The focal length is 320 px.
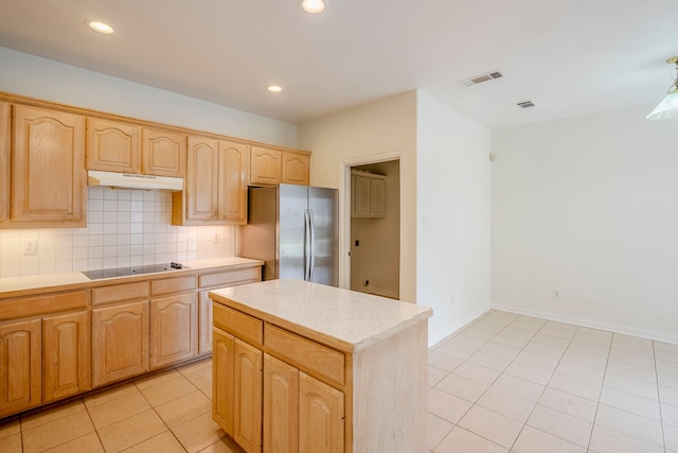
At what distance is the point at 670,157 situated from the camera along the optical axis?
3.62m

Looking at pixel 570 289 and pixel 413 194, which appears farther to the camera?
pixel 570 289

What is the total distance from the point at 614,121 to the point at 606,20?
7.96 feet

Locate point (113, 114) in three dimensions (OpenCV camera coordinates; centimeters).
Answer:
(-194, -97, 273)

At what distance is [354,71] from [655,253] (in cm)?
404

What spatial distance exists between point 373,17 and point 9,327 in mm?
3169

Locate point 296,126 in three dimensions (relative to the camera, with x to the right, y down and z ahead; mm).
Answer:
(-623, -1447, 4609)

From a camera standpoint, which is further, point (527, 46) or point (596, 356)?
point (596, 356)

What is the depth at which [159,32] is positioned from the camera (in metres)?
2.28

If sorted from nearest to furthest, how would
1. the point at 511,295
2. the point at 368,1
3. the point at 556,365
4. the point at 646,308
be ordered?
1. the point at 368,1
2. the point at 556,365
3. the point at 646,308
4. the point at 511,295

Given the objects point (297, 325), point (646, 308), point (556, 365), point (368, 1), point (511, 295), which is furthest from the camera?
point (511, 295)

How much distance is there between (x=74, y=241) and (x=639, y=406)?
4.77 meters

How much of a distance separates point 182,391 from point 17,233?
184 cm

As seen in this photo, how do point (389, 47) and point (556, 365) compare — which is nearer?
point (389, 47)

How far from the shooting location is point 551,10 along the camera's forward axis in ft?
6.61

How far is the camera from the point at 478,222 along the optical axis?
4590mm

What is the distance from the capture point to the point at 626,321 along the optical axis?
3883mm

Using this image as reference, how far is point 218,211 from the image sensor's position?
11.2ft

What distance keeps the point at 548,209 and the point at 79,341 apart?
17.6 ft

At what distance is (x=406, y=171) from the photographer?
3.36 meters

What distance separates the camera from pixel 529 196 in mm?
4566

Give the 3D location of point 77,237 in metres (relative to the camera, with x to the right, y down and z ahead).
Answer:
(-2.31, 0.09, 2.81)

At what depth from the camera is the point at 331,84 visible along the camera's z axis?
316cm
